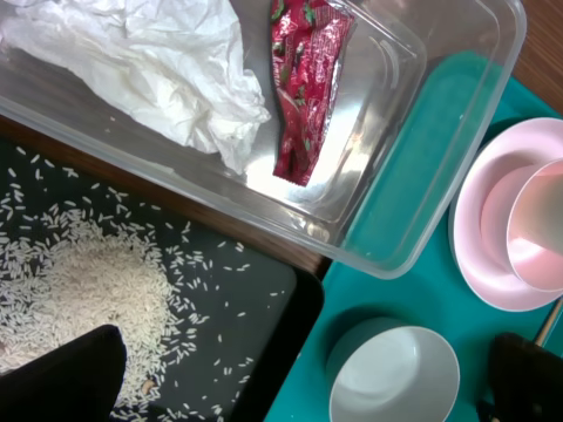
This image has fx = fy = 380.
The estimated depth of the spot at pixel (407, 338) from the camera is 35.0 centimetres.
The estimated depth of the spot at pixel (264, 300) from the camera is 31.9 centimetres.
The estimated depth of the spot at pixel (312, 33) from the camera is 25.5 centimetres.
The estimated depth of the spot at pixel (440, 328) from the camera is 36.5 centimetres.
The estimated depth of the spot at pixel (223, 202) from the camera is 29.2 centimetres.
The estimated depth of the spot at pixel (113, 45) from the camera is 23.4 centimetres.
